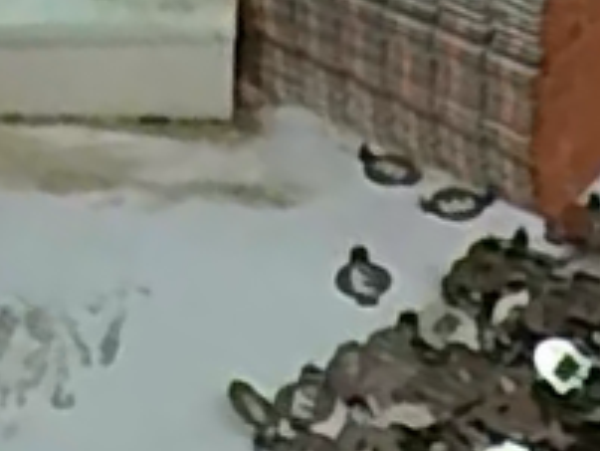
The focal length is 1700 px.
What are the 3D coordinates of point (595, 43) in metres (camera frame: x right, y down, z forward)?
(0.087, -0.054, 0.511)

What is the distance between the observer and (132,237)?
0.514 m

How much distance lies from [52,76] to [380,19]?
110 mm

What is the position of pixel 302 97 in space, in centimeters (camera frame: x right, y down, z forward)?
(0.1, -4.3, 56.7)

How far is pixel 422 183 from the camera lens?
0.541m

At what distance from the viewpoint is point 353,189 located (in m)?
0.537

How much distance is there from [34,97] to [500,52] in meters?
0.155

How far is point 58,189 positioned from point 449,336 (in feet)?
0.449

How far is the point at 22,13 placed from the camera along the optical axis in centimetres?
54.3

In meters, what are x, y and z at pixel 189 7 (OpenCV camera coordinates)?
(-0.036, -0.070, 0.547)

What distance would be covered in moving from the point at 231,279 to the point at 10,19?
118 millimetres

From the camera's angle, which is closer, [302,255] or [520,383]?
[520,383]

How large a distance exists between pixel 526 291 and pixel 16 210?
158 millimetres

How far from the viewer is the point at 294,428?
17.87 inches

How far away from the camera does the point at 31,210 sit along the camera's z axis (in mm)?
524

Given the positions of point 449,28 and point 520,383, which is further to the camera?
point 449,28

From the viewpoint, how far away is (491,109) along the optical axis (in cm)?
51.3

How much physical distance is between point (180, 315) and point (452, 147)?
0.106 m

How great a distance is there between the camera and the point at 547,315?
476 mm

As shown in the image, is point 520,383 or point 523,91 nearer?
point 520,383

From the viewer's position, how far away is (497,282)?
1.621 feet
